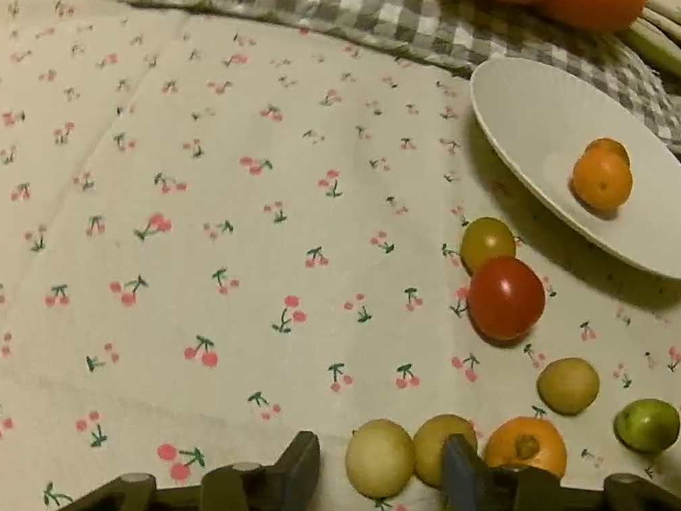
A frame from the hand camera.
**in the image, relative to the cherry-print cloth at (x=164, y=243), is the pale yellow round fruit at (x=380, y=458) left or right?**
right

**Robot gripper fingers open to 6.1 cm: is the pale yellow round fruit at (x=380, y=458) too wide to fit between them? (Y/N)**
N

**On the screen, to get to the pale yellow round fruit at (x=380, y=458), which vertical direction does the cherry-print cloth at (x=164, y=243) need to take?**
down

